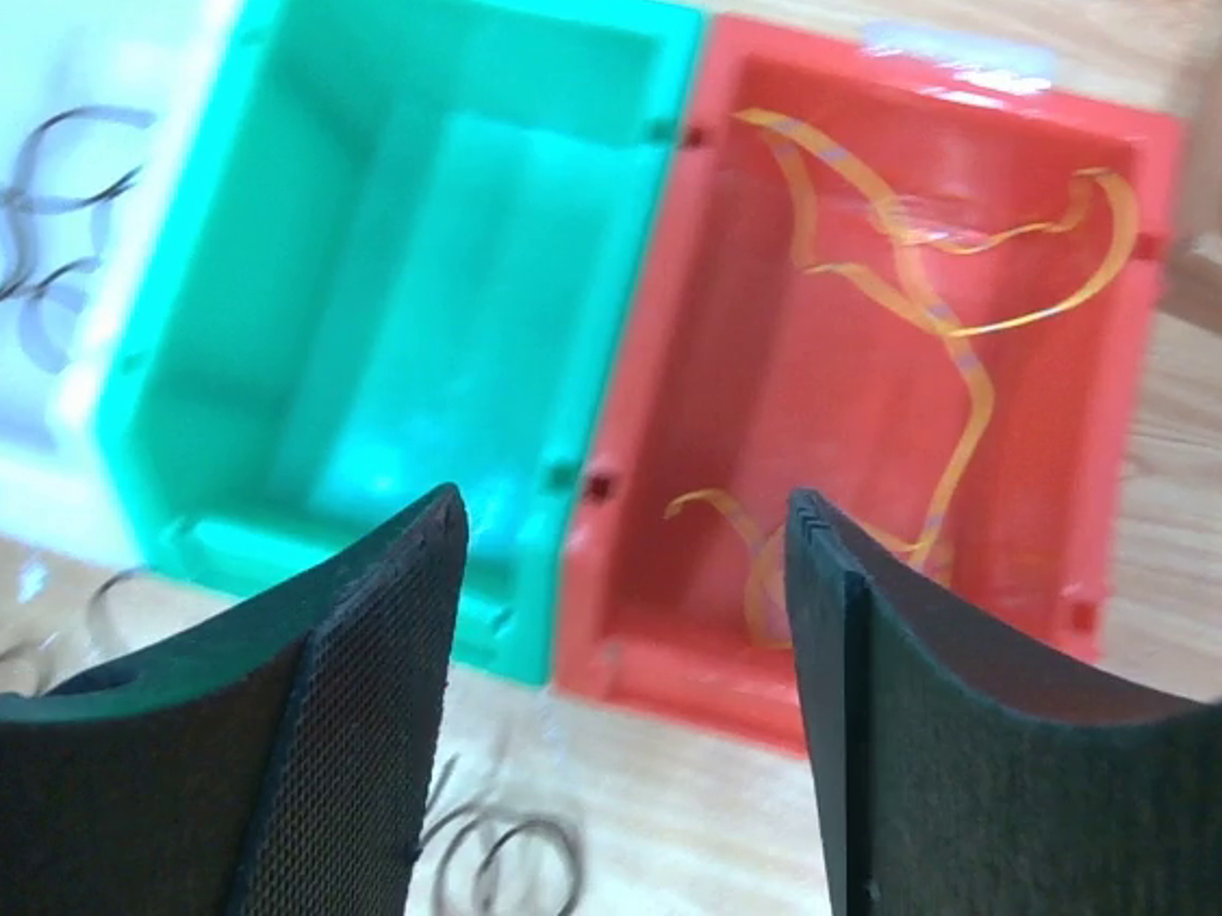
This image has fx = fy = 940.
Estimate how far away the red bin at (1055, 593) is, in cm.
21.8
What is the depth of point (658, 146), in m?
0.23
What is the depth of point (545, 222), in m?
0.31
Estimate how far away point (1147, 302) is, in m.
0.22
